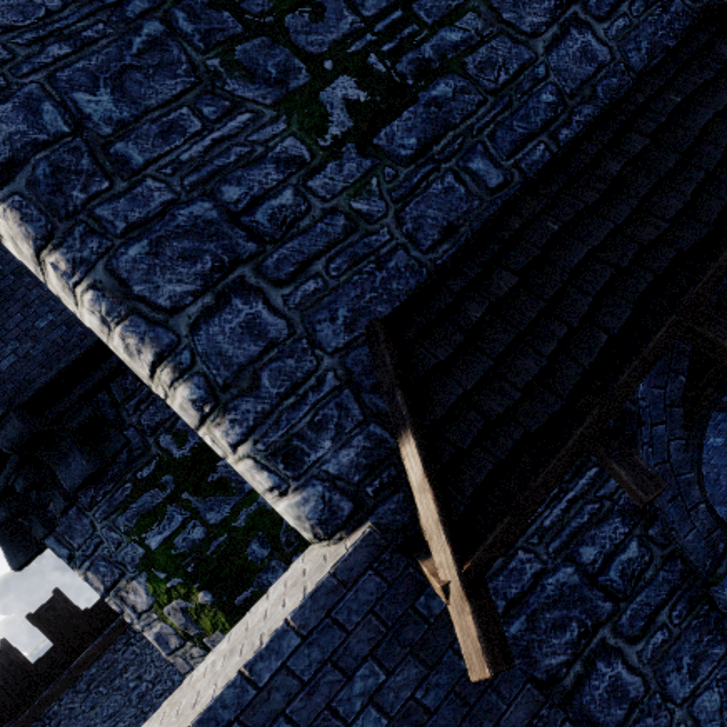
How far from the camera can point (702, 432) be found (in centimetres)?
474

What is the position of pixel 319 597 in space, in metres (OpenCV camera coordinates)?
(-0.26, 1.45, 3.49)

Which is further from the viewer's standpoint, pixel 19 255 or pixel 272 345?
pixel 19 255

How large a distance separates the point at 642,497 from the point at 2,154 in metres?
4.47

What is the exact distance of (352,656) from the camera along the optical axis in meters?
3.49

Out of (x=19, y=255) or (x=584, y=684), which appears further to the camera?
(x=19, y=255)

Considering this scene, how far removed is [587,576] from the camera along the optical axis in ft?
12.6

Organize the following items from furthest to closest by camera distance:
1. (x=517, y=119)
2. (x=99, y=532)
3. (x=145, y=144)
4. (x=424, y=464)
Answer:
(x=99, y=532) → (x=517, y=119) → (x=145, y=144) → (x=424, y=464)

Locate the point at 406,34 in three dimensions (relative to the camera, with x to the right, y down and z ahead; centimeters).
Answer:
(34, -257, 397)

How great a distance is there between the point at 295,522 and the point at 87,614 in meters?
17.5

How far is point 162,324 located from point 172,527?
5446 millimetres

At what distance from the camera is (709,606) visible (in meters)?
3.93

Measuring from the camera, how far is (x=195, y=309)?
3.64 meters

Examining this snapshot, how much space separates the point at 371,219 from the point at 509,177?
1163mm

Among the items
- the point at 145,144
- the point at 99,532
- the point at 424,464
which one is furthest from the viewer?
the point at 99,532

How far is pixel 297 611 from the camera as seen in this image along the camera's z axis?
3.47 m

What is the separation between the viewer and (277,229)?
12.3ft

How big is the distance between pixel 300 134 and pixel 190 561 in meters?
6.69

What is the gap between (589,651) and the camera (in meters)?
3.79

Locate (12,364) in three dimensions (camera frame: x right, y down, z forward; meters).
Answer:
(-4.66, -0.03, 7.65)

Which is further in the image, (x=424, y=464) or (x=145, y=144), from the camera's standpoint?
(x=145, y=144)

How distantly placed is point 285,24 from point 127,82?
1.20 metres

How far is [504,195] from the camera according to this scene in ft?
13.0
